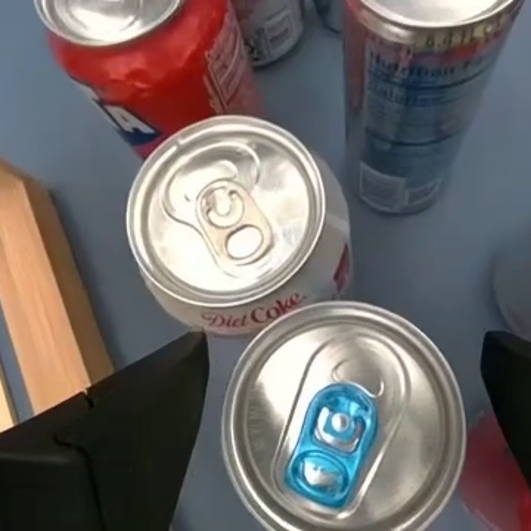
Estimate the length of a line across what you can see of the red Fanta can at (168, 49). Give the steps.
Physical span ≈ 6.0 cm
Edge pixels: (77, 83), (238, 24)
Span in pixels = √((238 − 77)² + (83 − 24)²) = 171 px
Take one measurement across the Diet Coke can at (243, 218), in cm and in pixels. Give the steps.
Physical span ≈ 5.7 cm
Edge pixels: (139, 267), (332, 178)
Span in pixels = √((332 − 139)² + (267 − 178)²) = 213 px
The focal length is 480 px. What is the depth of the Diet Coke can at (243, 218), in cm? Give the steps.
Depth = focal length × physical span / span in pixels = 480 × 5.7 / 213 = 12.8 cm
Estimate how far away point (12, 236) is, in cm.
23.9
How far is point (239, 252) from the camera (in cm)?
12.5
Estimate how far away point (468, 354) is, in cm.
22.5
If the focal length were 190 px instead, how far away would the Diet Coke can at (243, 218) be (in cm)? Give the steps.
Depth = focal length × physical span / span in pixels = 190 × 5.7 / 213 = 5.1 cm
